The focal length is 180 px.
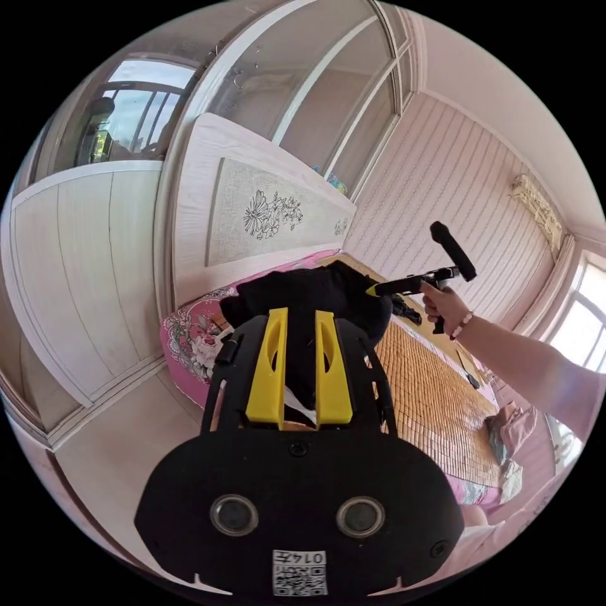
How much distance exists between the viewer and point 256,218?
2.173ft

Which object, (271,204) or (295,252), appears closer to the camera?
(271,204)

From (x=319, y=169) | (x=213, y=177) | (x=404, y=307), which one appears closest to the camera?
(x=213, y=177)

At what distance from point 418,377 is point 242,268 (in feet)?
3.377

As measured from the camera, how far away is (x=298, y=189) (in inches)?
30.74

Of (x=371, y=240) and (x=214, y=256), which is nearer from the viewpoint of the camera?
(x=214, y=256)

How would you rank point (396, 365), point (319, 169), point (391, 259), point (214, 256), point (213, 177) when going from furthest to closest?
point (391, 259) > point (319, 169) > point (396, 365) > point (214, 256) > point (213, 177)

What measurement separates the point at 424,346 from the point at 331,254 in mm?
1249

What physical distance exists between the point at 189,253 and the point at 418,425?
3.412ft

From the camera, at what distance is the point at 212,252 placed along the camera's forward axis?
22.69 inches

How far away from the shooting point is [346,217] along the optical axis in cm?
171.8

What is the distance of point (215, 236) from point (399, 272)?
2.069 metres

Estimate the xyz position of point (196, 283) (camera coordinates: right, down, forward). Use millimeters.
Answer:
(-403, -98, 583)

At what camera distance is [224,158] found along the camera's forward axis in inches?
15.08

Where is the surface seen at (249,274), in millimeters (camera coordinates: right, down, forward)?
(-278, -172, 852)

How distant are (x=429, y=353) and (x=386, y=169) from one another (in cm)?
206.7

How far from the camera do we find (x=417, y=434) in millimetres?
489

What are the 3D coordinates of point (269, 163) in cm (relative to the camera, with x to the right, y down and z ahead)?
(-13.7, -55.2, 53.0)

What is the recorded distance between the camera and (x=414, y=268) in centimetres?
188.7

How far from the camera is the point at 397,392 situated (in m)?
0.631

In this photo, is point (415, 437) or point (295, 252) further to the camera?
point (295, 252)

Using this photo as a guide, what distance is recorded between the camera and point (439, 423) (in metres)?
0.565

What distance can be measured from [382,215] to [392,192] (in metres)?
0.316
